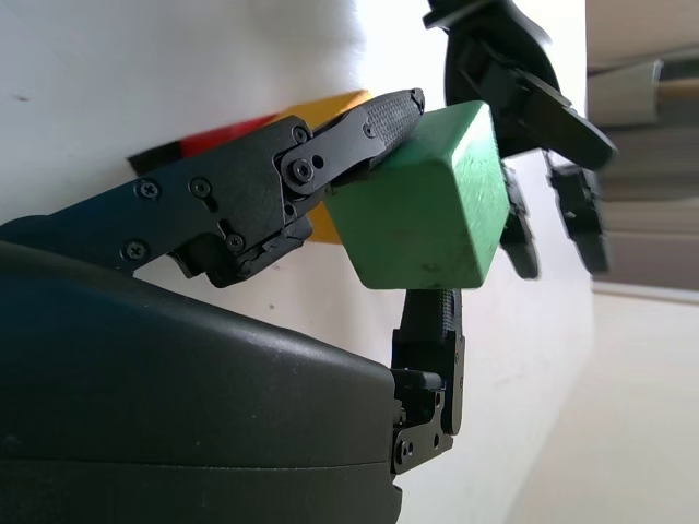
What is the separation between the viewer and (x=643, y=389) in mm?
671

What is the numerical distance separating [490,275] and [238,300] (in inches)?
11.91

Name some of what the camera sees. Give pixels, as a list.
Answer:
- green block (421, 201)

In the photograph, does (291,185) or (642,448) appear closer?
(291,185)

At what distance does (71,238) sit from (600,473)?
710mm

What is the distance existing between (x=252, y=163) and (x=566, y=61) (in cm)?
57.7

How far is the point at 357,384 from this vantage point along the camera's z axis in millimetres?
85

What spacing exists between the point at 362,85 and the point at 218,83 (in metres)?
0.11

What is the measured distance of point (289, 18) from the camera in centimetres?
24.7

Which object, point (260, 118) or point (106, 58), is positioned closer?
point (106, 58)

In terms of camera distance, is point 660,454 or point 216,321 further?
point 660,454

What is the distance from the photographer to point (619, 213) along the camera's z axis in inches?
40.45

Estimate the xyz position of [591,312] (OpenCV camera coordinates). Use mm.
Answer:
(403, 86, 737)

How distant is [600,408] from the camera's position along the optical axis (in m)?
0.67

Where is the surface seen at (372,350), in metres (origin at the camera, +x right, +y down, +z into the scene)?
(0.012, 0.071, 0.347)

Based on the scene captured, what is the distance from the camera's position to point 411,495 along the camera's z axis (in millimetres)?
398

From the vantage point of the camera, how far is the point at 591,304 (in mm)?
732

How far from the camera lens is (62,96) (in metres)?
0.17
